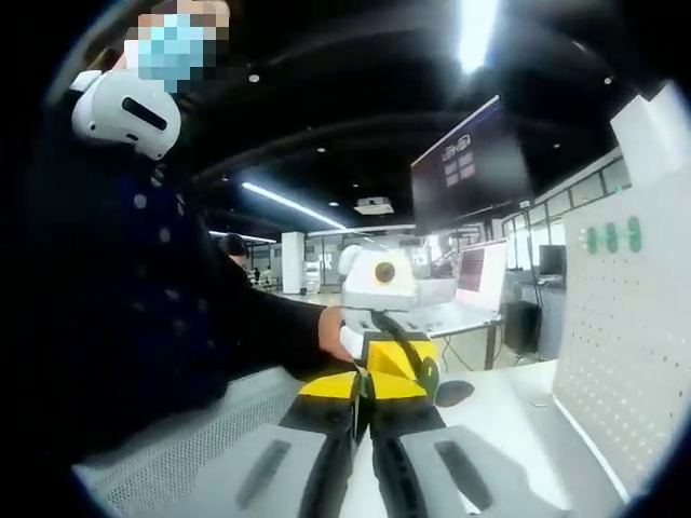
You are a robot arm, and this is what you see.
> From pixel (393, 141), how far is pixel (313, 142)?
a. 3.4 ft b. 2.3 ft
a.
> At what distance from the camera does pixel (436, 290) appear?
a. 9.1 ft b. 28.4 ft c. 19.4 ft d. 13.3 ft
d.
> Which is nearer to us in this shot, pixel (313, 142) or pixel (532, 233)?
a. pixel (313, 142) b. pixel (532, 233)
a.
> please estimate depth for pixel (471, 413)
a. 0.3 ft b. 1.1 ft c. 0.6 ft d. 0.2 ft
b.
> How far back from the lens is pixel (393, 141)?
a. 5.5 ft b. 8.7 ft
b.
